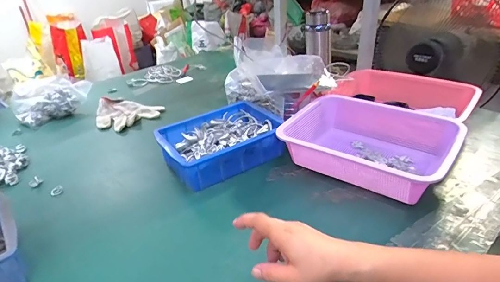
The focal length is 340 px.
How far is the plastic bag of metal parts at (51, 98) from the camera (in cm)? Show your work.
Edges: (12, 110), (91, 82)
Real size ≈ 24.5 cm
Apparent size = sqrt((91 - 12)^2 + (110 - 82)^2) = 84 px
Depth = focal length * real size / apparent size = 340 * 24.5 / 84 = 99.2 cm
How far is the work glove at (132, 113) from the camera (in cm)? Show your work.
Edges: (99, 99), (165, 110)
Real size ≈ 18.7 cm
Apparent size = sqrt((165 - 99)^2 + (110 - 99)^2) = 67 px
Depth = focal length * real size / apparent size = 340 * 18.7 / 67 = 94.9 cm
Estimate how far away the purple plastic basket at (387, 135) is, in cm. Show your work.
Edges: (289, 118), (447, 173)
Real size ≈ 33.8 cm
Apparent size = sqrt((447 - 289)^2 + (173 - 118)^2) = 167 px
Depth = focal length * real size / apparent size = 340 * 33.8 / 167 = 68.8 cm
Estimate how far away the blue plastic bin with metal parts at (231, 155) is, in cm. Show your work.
Edges: (164, 159), (283, 120)
Real size ≈ 27.6 cm
Apparent size = sqrt((283 - 164)^2 + (159 - 120)^2) = 125 px
Depth = focal length * real size / apparent size = 340 * 27.6 / 125 = 75.1 cm
